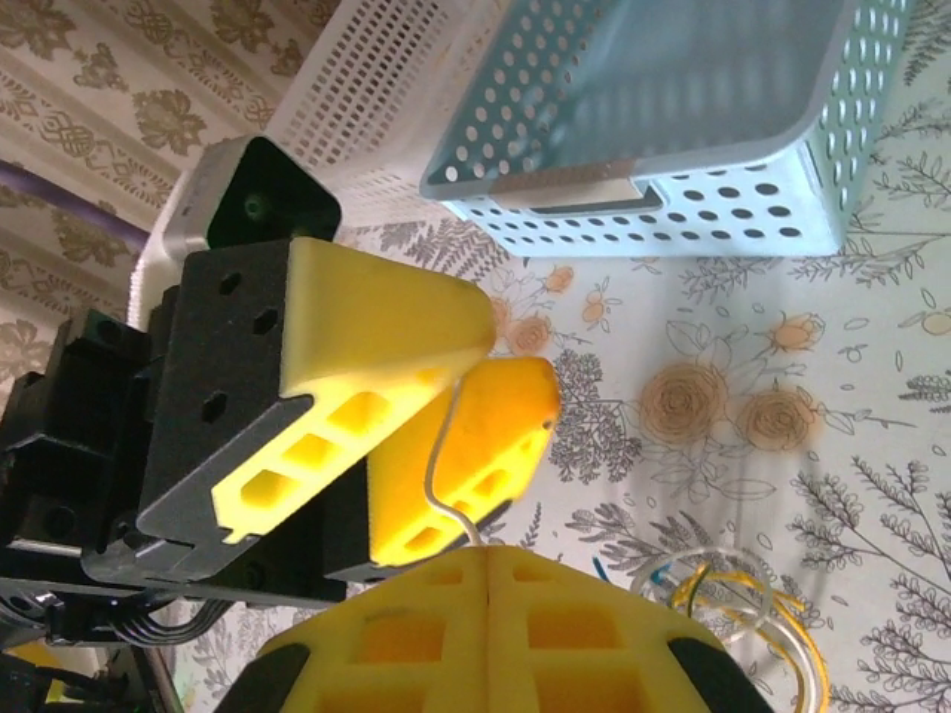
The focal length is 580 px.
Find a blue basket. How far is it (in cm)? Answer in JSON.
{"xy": [621, 127], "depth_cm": 36.8}
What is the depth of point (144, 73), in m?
0.584
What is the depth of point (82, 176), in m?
0.569
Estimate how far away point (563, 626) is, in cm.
7.2
